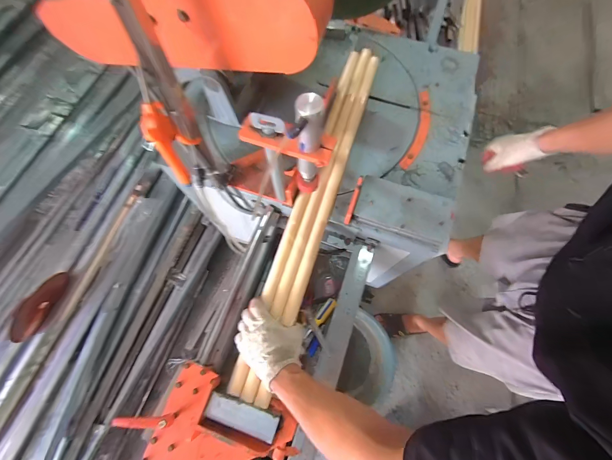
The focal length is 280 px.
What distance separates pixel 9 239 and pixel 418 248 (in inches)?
67.37

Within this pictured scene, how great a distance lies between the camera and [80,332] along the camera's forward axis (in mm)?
1148

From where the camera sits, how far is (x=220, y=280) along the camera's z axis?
1.305m

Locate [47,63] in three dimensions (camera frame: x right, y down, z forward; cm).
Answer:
(-147.4, -95.0, 159.4)

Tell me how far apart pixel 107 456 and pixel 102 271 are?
2.356 feet

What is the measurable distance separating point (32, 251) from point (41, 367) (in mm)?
516

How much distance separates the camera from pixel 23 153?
135.3 cm

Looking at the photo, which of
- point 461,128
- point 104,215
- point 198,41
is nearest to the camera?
point 198,41

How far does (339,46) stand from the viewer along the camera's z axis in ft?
2.713

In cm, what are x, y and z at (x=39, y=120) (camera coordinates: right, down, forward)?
(-130.8, -53.7, 136.8)

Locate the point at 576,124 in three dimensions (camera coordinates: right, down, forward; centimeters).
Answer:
(46.4, -18.0, 48.0)

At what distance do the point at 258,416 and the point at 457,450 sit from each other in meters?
0.372

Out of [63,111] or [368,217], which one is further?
[63,111]

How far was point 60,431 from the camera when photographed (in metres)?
1.070

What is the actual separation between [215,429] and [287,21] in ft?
2.079

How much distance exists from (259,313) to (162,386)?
978 millimetres

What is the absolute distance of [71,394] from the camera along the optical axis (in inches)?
43.21

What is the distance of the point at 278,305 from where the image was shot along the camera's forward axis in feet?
1.846

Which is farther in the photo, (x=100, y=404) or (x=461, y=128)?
(x=100, y=404)

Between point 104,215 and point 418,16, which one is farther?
point 418,16

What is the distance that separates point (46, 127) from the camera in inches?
54.28

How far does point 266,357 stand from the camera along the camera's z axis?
0.475 metres

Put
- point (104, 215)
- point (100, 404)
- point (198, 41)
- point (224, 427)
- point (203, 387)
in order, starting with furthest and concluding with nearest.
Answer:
point (104, 215), point (100, 404), point (203, 387), point (224, 427), point (198, 41)
